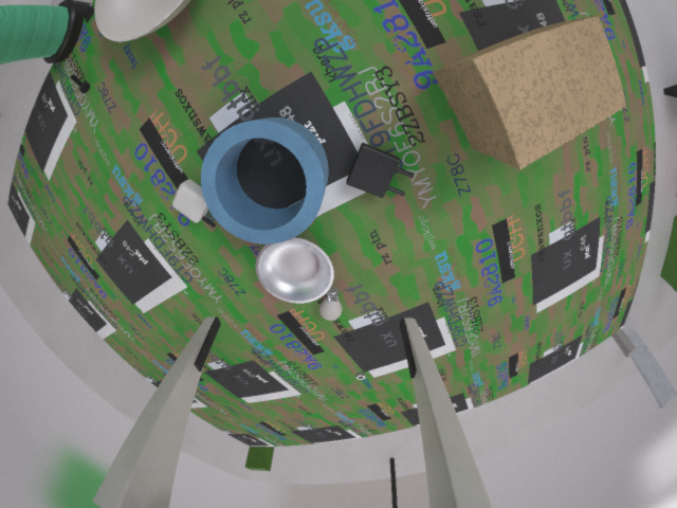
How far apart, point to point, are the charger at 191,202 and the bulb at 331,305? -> 183 millimeters.
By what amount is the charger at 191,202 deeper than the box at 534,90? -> 117 millimeters.
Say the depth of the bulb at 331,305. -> 291 millimeters.
